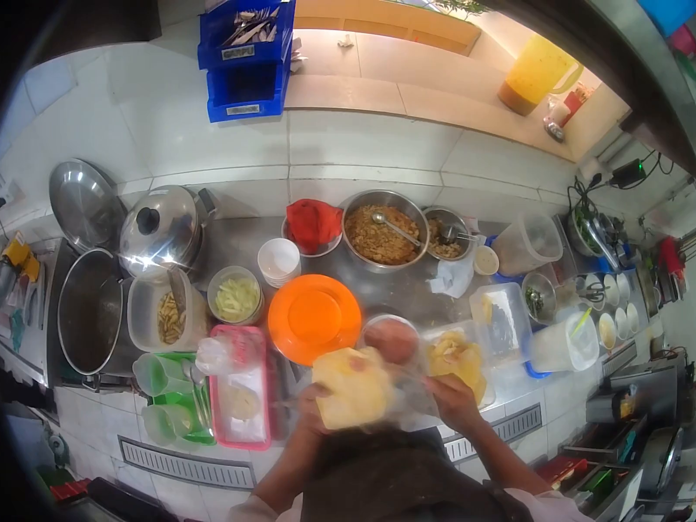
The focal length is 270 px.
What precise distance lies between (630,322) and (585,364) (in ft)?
2.418

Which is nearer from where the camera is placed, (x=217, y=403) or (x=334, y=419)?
(x=334, y=419)

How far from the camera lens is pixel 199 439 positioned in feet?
1.568

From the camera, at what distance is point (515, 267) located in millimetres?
700

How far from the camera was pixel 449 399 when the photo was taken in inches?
15.10

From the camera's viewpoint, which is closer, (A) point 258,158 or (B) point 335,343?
(B) point 335,343

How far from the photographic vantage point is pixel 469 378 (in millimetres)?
576

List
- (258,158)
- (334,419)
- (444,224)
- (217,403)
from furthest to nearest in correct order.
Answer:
(444,224) → (258,158) → (217,403) → (334,419)

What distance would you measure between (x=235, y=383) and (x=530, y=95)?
114.8 centimetres

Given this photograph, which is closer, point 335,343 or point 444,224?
point 335,343

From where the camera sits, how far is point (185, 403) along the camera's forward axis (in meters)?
0.485

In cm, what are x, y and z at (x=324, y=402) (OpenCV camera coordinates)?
(-4.8, 25.1, 42.8)

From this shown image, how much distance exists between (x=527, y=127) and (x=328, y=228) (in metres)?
0.682

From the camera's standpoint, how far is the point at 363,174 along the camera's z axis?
0.642 m

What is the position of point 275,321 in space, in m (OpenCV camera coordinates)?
(-0.154, 0.124, 0.537)

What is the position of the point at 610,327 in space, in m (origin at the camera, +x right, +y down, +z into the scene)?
(1.102, 0.292, 0.696)

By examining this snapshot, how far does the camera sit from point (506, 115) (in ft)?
2.051

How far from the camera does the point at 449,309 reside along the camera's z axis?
0.708 meters

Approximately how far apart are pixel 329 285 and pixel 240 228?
1.143ft

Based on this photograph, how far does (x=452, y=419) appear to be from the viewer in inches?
14.77

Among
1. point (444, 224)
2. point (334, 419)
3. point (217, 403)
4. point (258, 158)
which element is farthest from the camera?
point (444, 224)

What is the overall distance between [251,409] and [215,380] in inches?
4.11

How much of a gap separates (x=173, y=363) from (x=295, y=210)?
1.678 feet
